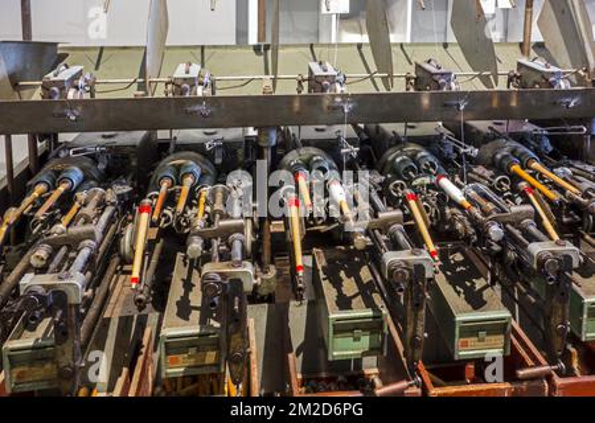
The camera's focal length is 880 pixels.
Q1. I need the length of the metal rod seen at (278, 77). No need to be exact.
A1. about 1.5 m

